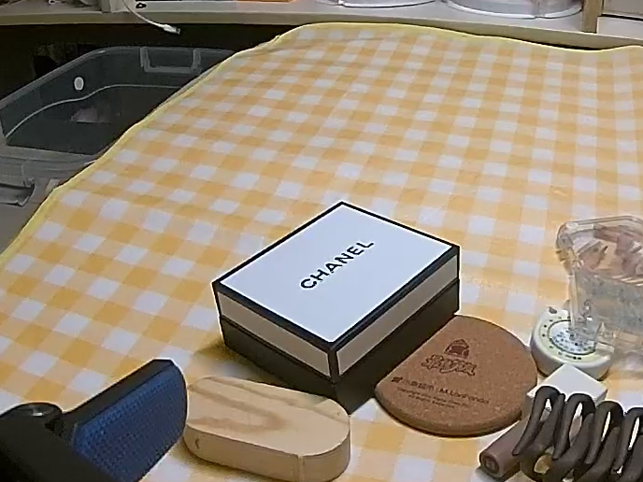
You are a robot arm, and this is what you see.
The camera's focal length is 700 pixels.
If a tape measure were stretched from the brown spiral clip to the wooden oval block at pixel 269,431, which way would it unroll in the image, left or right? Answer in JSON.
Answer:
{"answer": "left"}
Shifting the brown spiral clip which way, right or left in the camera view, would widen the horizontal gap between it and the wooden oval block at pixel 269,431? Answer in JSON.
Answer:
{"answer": "right"}
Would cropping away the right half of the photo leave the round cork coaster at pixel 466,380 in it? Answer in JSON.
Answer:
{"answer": "no"}
